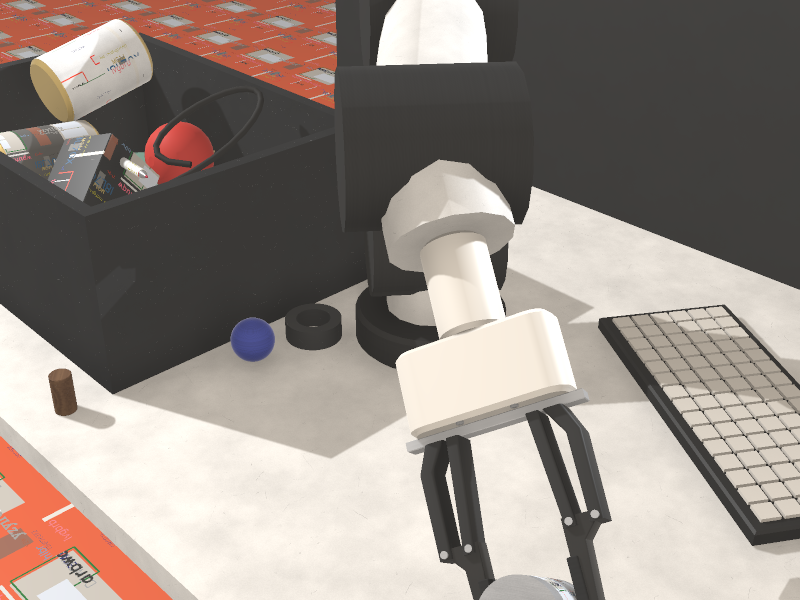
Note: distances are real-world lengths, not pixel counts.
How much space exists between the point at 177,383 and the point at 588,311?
0.400 metres

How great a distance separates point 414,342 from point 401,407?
0.061m

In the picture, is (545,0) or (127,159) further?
(545,0)

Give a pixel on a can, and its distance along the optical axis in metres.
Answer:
(91, 70), 1.111 metres

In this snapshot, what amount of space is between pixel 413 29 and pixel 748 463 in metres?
0.413

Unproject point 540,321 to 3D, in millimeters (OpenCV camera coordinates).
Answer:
(81, 12, 612)

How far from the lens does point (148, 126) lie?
1.297m

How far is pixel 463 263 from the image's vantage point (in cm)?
63.9

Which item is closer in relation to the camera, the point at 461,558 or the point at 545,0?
the point at 461,558

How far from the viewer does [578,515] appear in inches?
22.91

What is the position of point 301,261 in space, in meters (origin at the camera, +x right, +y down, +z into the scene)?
(-0.094, -0.037, 1.018)

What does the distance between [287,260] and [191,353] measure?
12.6 centimetres

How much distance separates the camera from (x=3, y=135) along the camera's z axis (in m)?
1.060

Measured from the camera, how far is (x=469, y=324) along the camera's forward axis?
2.054 feet

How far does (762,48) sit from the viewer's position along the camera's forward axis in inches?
43.45

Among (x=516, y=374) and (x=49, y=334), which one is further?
(x=49, y=334)

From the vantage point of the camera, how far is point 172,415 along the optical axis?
2.927 ft

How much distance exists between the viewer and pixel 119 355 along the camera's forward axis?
907 mm
